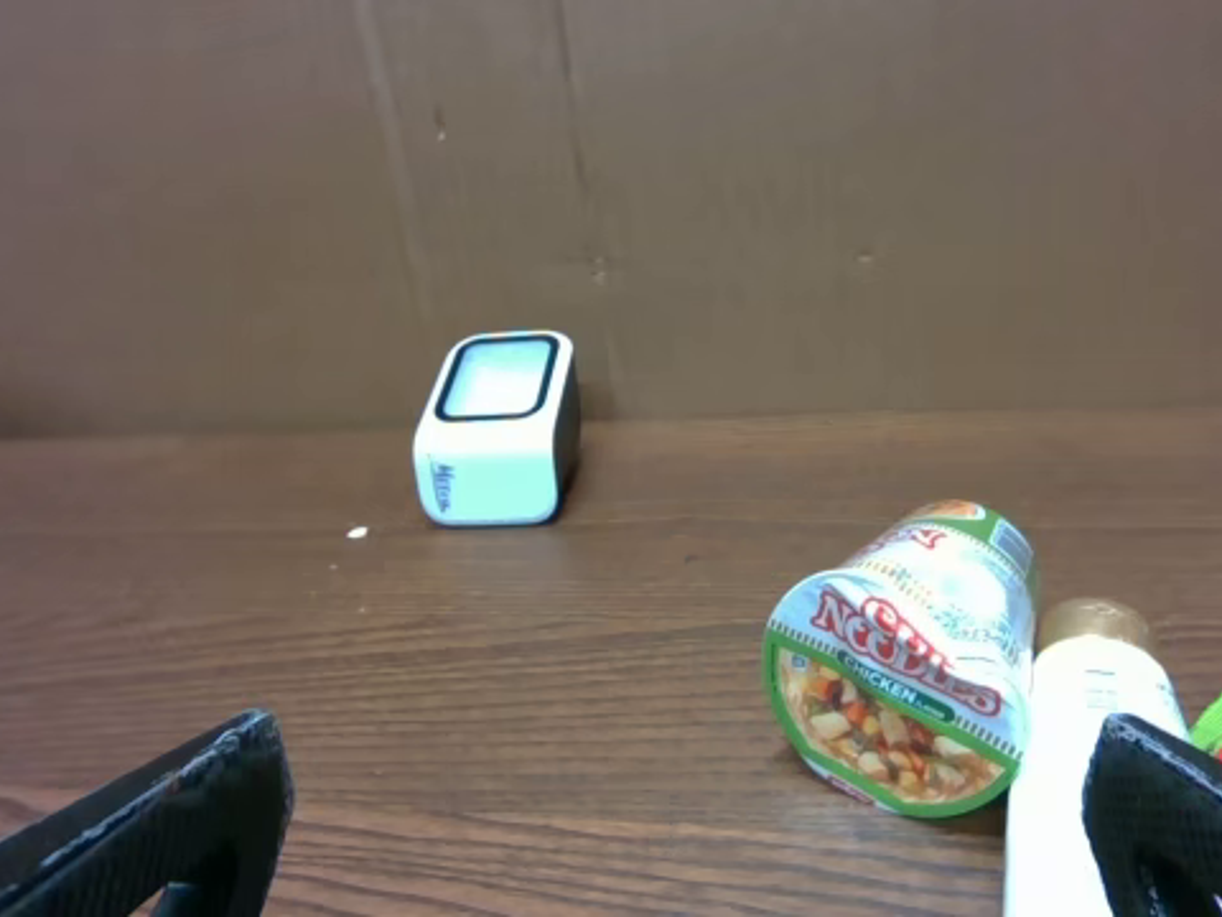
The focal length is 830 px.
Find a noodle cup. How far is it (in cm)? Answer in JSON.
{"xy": [910, 655], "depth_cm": 27.3}
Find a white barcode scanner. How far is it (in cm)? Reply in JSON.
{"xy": [500, 426], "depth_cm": 50.2}
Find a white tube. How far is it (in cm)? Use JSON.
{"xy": [1057, 790], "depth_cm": 25.8}
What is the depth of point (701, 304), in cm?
60.2
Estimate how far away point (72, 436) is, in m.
0.746
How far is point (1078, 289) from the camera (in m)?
0.554
